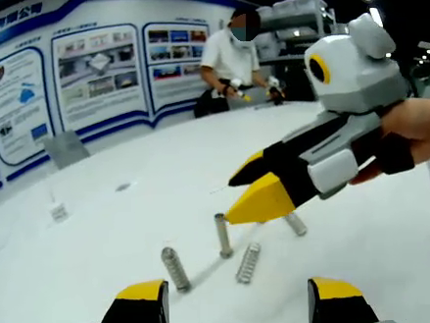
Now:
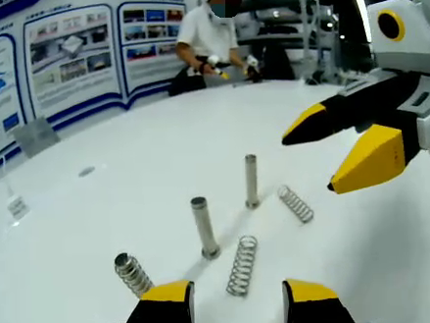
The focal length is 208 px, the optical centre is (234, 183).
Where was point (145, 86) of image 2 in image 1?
[171, 105]
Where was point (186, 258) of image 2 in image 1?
[207, 258]
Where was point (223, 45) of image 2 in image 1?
[245, 68]
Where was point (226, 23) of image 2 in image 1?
[247, 46]
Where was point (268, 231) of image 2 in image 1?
[271, 240]
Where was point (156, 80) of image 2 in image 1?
[181, 100]
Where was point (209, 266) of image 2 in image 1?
[223, 264]
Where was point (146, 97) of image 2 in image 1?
[172, 116]
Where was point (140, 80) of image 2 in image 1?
[166, 98]
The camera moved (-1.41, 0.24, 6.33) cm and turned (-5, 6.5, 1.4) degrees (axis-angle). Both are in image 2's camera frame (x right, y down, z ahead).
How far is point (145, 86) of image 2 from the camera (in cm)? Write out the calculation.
Match in image 1: (171, 105)
Lens distortion: too large to triangulate
Depth by eye ≈ 202.0 cm
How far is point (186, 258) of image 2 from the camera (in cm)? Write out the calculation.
Match in image 1: (207, 258)
Lens distortion: too large to triangulate
Depth by eye ≈ 17.2 cm
